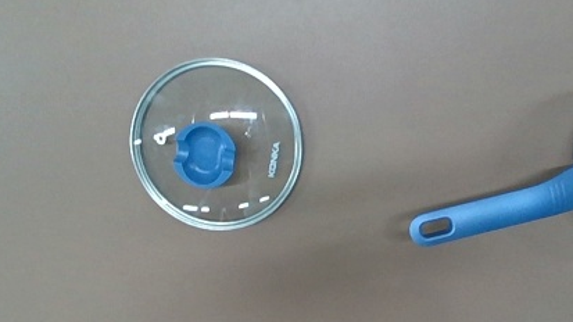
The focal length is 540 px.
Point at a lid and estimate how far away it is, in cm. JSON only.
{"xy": [257, 143], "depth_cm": 53.8}
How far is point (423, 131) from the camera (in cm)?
53.3
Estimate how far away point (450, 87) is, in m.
0.52
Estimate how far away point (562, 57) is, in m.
0.51
